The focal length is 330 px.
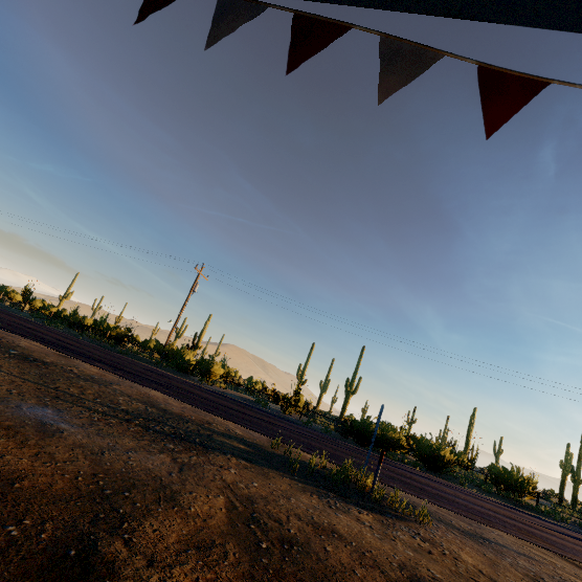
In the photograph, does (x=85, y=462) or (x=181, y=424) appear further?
(x=181, y=424)

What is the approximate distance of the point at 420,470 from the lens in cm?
1649

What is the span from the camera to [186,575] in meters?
2.33

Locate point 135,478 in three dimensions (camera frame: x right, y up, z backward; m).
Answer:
(-1.73, -2.11, -3.65)

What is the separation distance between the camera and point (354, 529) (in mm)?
4449

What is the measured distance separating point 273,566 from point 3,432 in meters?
3.26

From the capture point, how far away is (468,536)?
6.16 metres

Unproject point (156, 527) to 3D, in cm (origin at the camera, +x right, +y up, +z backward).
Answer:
(-117, -206, -283)

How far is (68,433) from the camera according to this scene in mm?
4241

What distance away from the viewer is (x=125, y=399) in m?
7.35

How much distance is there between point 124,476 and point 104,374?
23.7ft

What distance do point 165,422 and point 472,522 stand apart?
7380 mm

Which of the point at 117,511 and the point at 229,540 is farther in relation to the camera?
the point at 229,540

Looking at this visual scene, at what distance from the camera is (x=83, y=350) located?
1410 cm

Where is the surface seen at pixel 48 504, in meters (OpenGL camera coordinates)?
(-1.97, -1.75, -2.67)

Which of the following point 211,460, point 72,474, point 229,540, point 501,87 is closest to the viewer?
point 501,87

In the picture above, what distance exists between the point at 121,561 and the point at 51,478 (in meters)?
1.38

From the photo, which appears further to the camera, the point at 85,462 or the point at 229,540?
the point at 85,462

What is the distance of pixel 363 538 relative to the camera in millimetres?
4200

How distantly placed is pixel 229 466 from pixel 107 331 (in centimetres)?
2295

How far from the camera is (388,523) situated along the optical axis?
17.1 ft

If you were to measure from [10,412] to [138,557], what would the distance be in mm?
3231

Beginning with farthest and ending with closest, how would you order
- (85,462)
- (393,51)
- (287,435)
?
(287,435), (85,462), (393,51)
